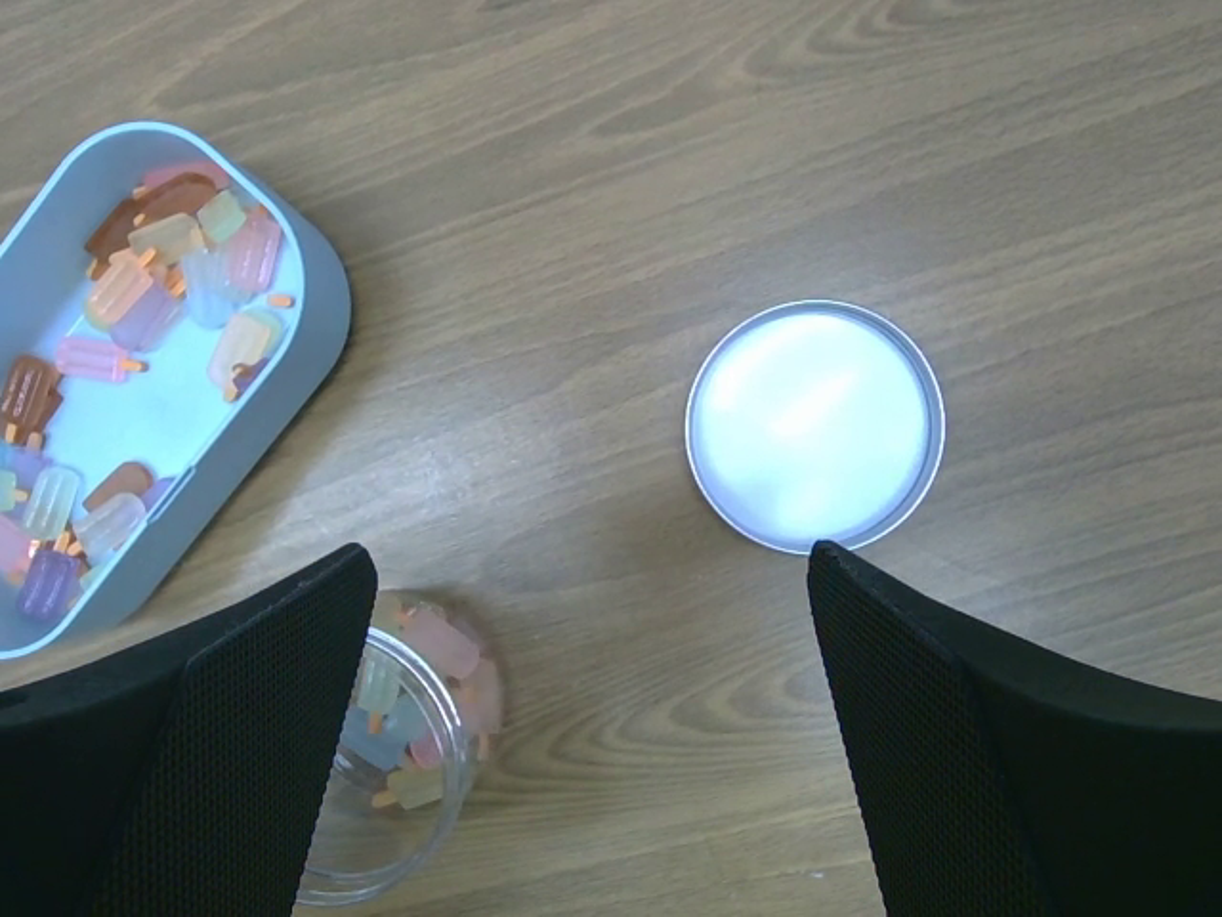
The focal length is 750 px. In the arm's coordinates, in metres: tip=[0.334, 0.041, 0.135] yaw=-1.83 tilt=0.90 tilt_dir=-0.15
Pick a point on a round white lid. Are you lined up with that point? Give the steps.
Round white lid: at (816, 421)
Spot straight below the gripper: (644, 526)
Offset right in the picture ≈ 0.061 m
Offset up in the picture ≈ 0.036 m
Picture right, in the arm's axes = (cos(yaw), sin(yaw)) = (cos(-1.83), sin(-1.83)) = (-0.256, -0.967)
Picture up, in the arm's axes = (-sin(yaw), cos(yaw)) = (0.967, -0.256)
Move = offset right × picture right + offset up × picture up = 0.061 × (-0.256, -0.967) + 0.036 × (0.967, -0.256) = (0.019, -0.068) m
New position = tip + move = (0.334, 0.041) + (0.019, -0.068) = (0.353, -0.027) m
Distance to move = √(0.019² + (-0.068)²) = 0.071 m
Lined up (within 0.02 m)? 0.071 ≥ 0.02, so no
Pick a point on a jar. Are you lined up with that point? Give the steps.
Jar: at (422, 717)
Spot straight below the gripper: (644, 526)
Offset right in the picture ≈ -0.075 m
Offset up in the picture ≈ -0.064 m
Picture right, in the arm's axes = (cos(yaw), sin(yaw)) = (cos(-1.83), sin(-1.83)) = (-0.256, -0.967)
Picture up, in the arm's axes = (-sin(yaw), cos(yaw)) = (0.967, -0.256)
Move = offset right × picture right + offset up × picture up = -0.075 × (-0.256, -0.967) + (-0.064) × (0.967, -0.256) = (-0.043, 0.089) m
New position = tip + move = (0.334, 0.041) + (-0.043, 0.089) = (0.291, 0.130) m
Distance to move = √((-0.043)² + 0.089²) = 0.099 m
Lined up (within 0.02 m)? 0.099 ≥ 0.02, so no
